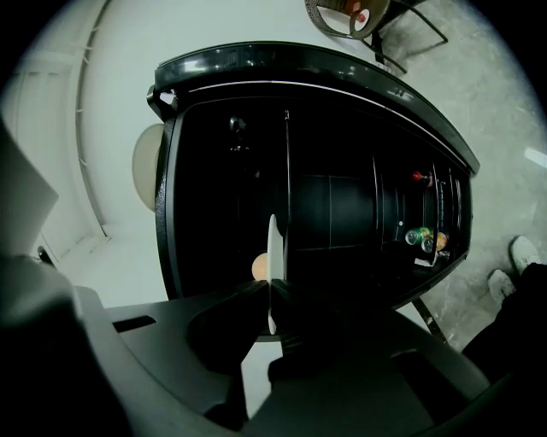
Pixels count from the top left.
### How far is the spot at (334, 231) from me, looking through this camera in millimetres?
461 mm

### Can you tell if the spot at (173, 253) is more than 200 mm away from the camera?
No

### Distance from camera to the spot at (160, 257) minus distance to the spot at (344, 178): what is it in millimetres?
-310 mm

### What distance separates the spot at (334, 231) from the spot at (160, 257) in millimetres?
503 mm

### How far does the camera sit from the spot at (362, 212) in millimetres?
460 mm

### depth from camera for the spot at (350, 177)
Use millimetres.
448 mm

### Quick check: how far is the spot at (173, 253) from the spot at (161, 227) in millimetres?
37 mm

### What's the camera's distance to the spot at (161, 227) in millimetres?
137 mm

